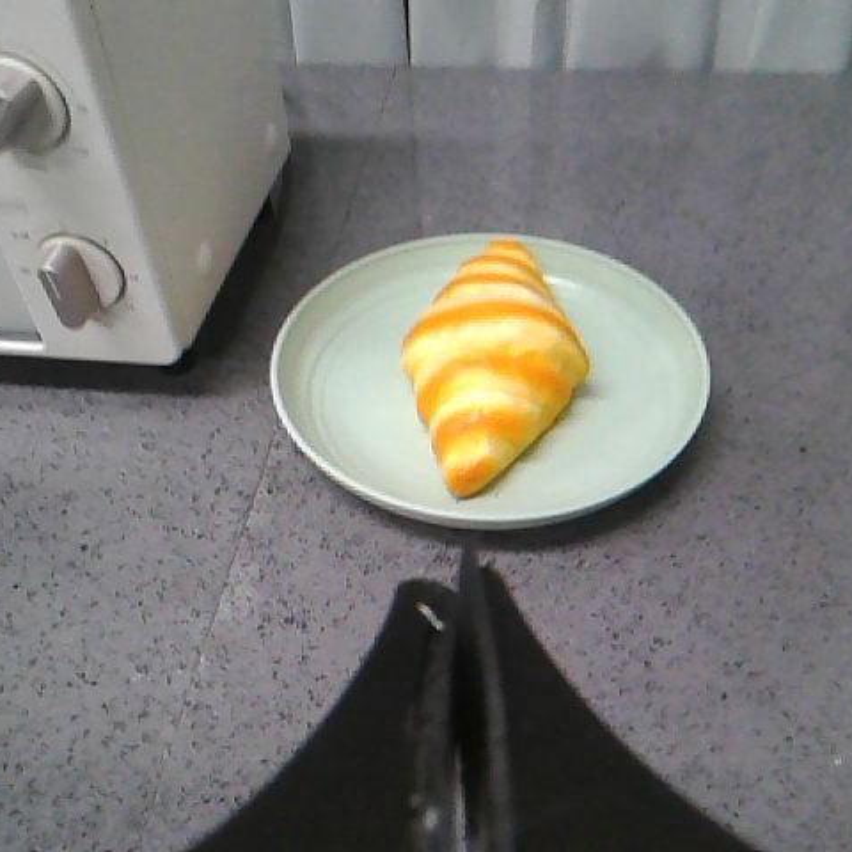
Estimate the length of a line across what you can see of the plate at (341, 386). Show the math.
Physical size ≈ 19.1 cm
Edge pixels: (272, 381), (709, 381)
Size in pixels = 709 − 272 = 437 px
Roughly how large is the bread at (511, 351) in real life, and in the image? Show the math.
Physical size ≈ 7.5 cm
Edge pixels: (418, 404), (568, 320)
Size in pixels = √((568 − 418)² + (404 − 320)²) = 172 px
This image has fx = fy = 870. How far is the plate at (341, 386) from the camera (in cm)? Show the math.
Depth = focal length × physical size / size in pixels = 870 × 19.1 / 437 = 38.0 cm
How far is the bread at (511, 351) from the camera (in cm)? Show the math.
Depth = focal length × physical size / size in pixels = 870 × 7.5 / 172 = 37.9 cm
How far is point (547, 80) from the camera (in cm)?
67.4
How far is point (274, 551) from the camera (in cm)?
35.3
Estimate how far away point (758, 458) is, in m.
0.384
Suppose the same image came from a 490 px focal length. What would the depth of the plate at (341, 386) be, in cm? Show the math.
Depth = focal length × physical size / size in pixels = 490 × 19.1 / 437 = 21.4 cm
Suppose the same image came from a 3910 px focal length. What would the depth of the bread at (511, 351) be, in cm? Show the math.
Depth = focal length × physical size / size in pixels = 3910 × 7.5 / 172 = 170.5 cm
